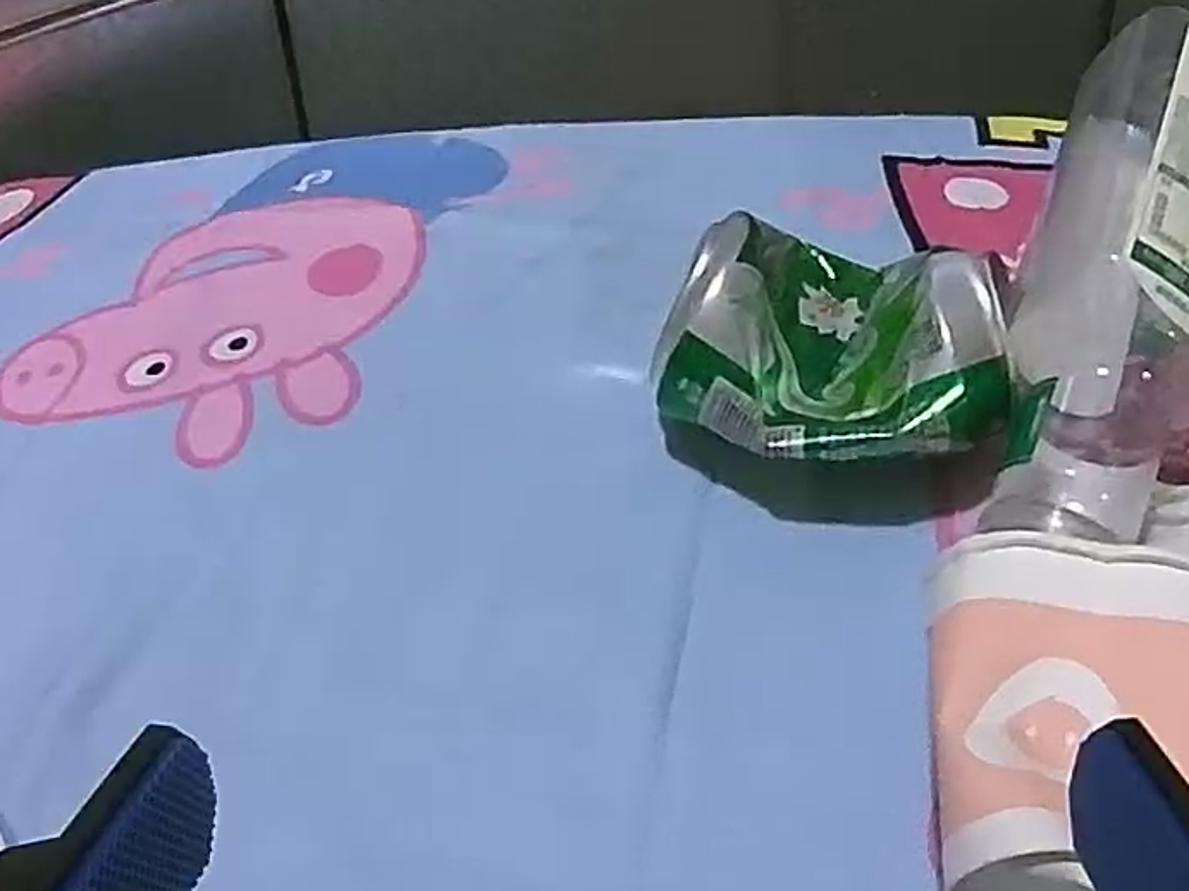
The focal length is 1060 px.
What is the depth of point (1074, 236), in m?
0.27
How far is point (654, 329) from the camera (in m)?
0.36
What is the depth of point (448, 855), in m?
0.23
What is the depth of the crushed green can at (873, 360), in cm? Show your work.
True size ≈ 9.5 cm
Edges: (666, 320), (1013, 388)
Size in pixels = √((1013 - 666)² + (388 - 320)²) = 354 px
Depth = focal length · true size / size in pixels = 1060 · 9.5 / 354 = 28.4 cm
